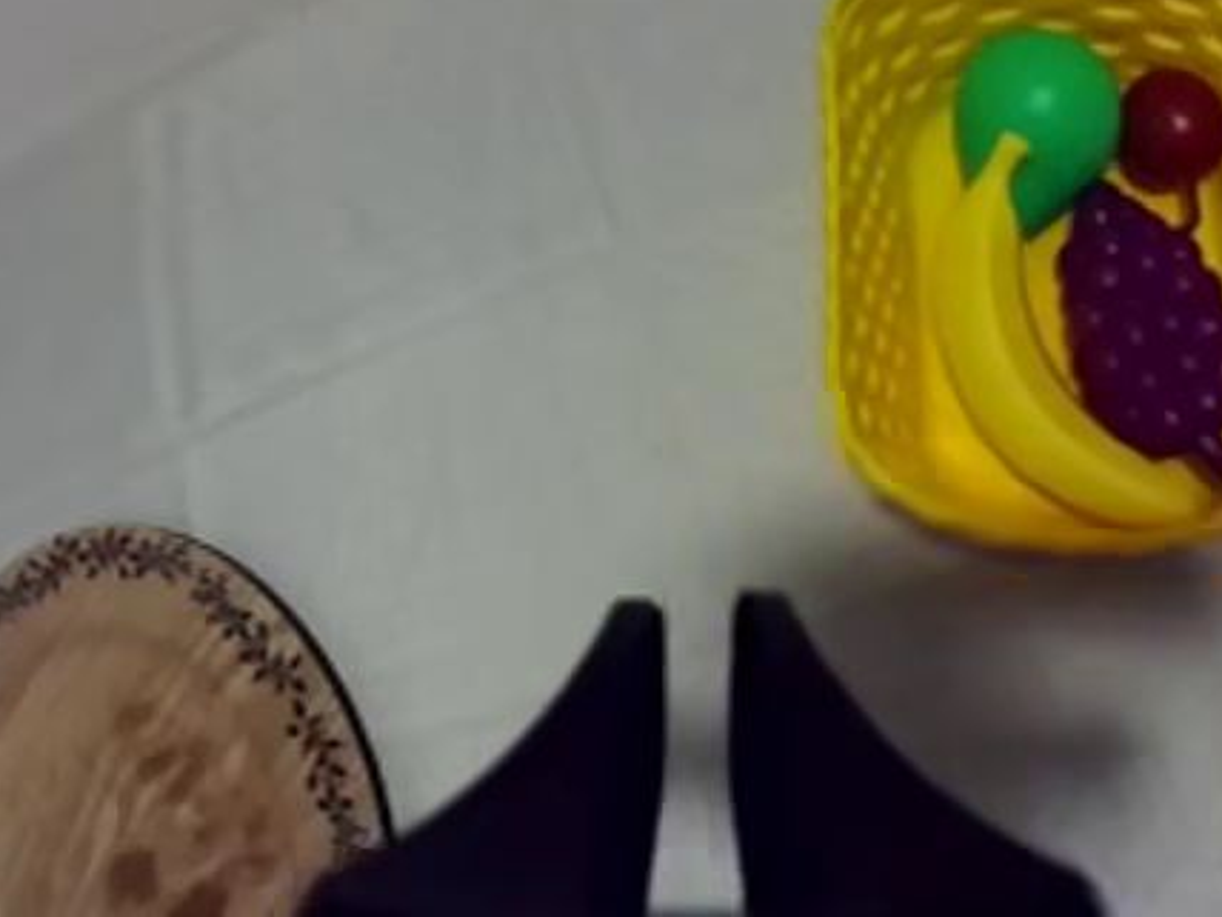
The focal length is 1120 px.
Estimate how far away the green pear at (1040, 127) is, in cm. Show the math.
Physical size ≈ 6.4 cm
Edges: (970, 57), (1091, 178)
Size in the image = √((1091 - 970)² + (178 - 57)²) = 171 px
Distance = focal length × physical size / size in the image = 1120 × 6.4 / 171 = 41.9 cm
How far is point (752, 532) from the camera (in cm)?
41.5
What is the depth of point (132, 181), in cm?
52.0
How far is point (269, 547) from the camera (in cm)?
44.8
